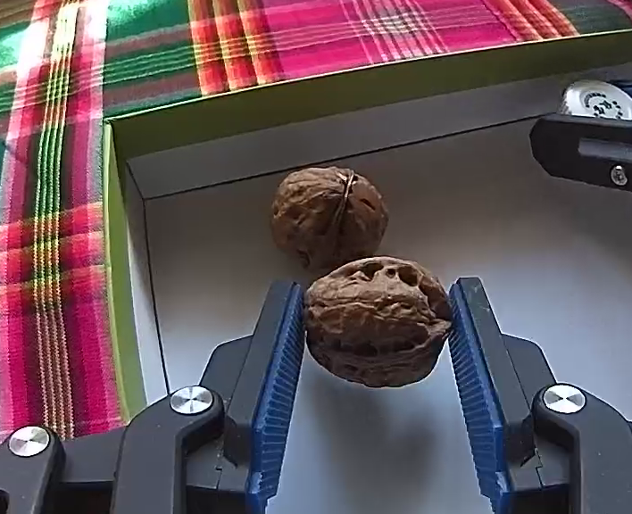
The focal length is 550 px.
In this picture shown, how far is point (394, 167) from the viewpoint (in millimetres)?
164

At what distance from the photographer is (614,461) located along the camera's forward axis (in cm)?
6.5

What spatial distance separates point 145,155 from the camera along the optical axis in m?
0.142

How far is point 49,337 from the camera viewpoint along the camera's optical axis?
14.0cm

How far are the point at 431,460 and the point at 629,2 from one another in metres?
0.232

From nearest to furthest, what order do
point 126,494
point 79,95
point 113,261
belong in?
point 126,494 → point 113,261 → point 79,95

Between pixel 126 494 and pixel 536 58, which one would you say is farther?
pixel 536 58

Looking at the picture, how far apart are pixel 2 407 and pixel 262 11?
17.2 centimetres

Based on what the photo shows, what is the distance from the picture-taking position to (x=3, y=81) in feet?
0.620

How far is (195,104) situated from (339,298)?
0.061 m

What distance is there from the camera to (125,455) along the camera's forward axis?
73mm

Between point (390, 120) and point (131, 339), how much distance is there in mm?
95

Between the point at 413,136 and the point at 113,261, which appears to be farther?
the point at 413,136

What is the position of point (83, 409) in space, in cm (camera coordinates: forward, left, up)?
(13.0, 6.0, -4.1)

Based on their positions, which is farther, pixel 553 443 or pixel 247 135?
pixel 247 135

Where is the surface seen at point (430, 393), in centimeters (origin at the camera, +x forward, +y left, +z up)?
(13.1, -2.7, -3.4)

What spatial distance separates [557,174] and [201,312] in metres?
0.106

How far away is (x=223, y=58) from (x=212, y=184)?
6.0 cm

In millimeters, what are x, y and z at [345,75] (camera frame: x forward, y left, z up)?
(138, -7, 47)

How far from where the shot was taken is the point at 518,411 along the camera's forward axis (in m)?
0.077

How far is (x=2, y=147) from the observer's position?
172mm

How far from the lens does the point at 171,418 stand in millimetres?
81

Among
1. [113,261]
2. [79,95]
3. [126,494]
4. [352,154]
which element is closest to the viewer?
[126,494]
